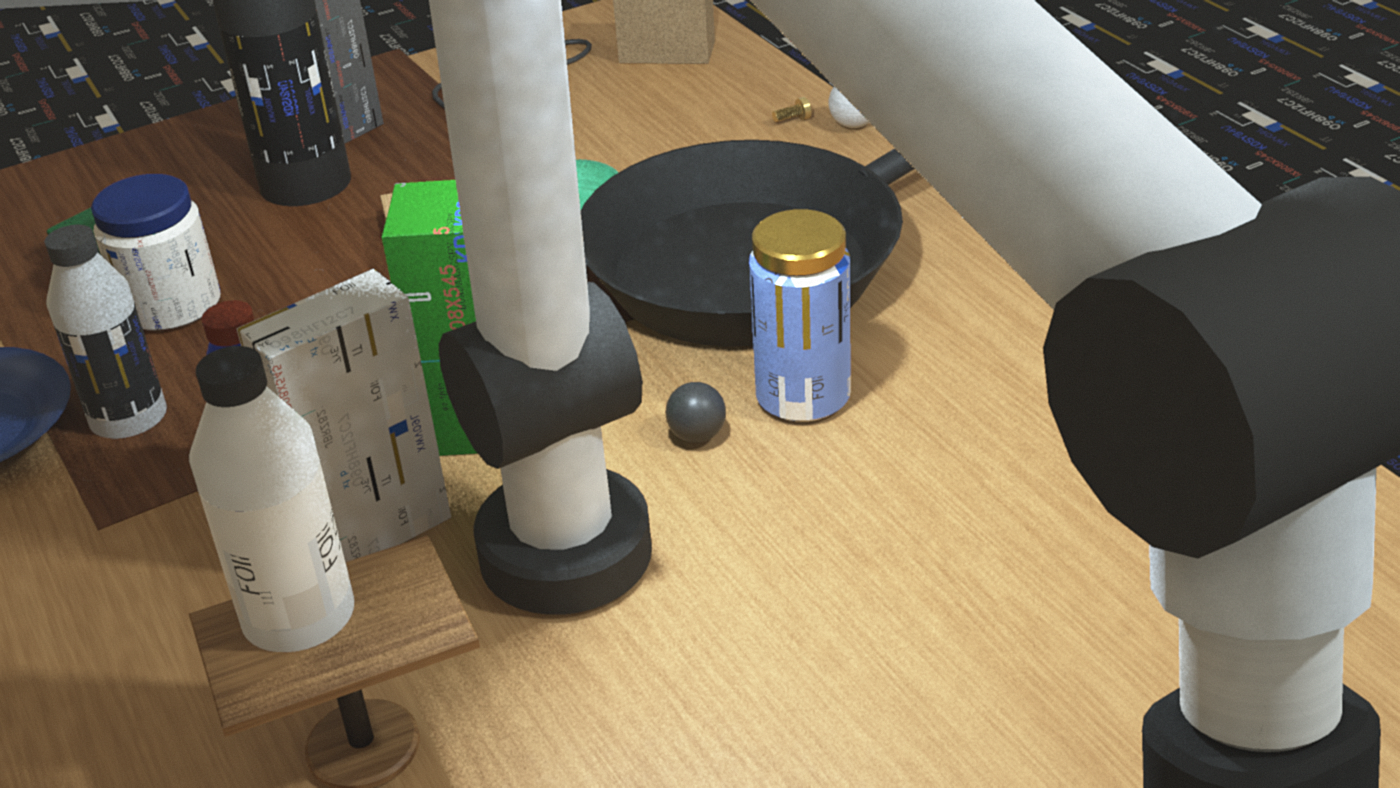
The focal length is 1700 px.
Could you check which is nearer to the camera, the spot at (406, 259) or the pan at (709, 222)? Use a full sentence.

Out of the spot at (406, 259) and the pan at (709, 222), closest to the camera is the spot at (406, 259).

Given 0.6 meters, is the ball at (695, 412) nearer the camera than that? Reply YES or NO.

NO

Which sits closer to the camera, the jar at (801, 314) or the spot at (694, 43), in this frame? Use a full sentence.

Of the spot at (694, 43) and the jar at (801, 314), the one nearer the lens is the jar at (801, 314).

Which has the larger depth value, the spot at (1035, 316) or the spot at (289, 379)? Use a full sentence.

Looking at the spot at (1035, 316) and the spot at (289, 379), the one further back is the spot at (1035, 316).

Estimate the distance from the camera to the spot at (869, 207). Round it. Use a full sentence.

Relative to the camera, the spot at (869, 207) sits at a depth of 1.28 meters.

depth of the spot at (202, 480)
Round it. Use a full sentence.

In camera coordinates, the spot at (202, 480) has a depth of 0.79 meters.

